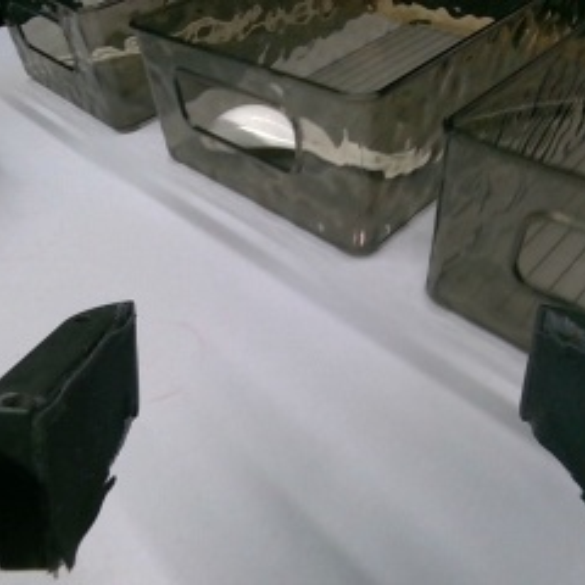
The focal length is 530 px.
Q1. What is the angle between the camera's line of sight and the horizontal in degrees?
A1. 46

